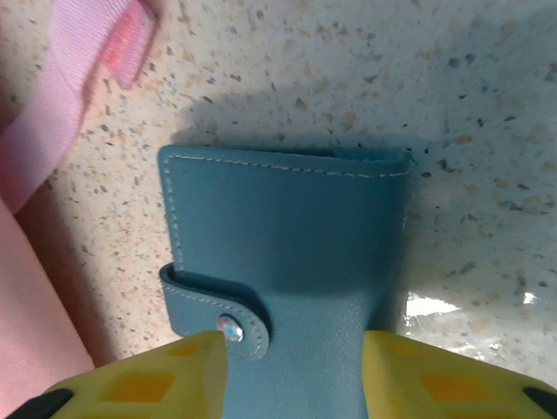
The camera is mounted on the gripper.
Question: Out of the surface at x=303, y=177 and the surface at x=73, y=47, which one is the farther away?
Answer: surface at x=73, y=47

Question: Let me check the distance from the surface at x=21, y=91 to the surface at x=464, y=192. I need it in inches. A rough figure will do.
Answer: 7

Question: Find the depth of the surface at x=493, y=233. I need it in inches. A rough figure will do.
Answer: 4

Question: Estimate the distance from the camera to the surface at x=437, y=350. I need it in inches. A rough figure will do.
Answer: 3

Question: Distance of the surface at x=437, y=350 relative to the surface at x=303, y=177, in inches? A rough figure will do.
Answer: 2

Question: Along the viewing direction, how far away is the surface at x=21, y=91, in inches? A rough figure will do.
Answer: 6

